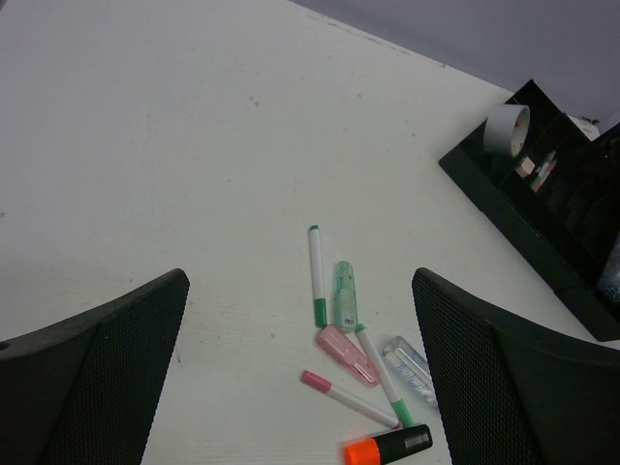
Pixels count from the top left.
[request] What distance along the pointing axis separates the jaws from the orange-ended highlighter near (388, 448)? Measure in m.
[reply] 0.012 m ahead.
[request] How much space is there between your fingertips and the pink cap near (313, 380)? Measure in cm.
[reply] The gap is 27.3 cm.
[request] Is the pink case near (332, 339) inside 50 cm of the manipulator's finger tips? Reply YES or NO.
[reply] YES.
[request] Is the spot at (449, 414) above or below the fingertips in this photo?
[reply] In the photo, the spot at (449, 414) is below the fingertips.
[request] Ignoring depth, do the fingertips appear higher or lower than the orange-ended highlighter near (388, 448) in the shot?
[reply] The fingertips are higher in the shot.
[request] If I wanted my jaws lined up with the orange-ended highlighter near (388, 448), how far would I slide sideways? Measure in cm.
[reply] Roughly 8.3 cm right.
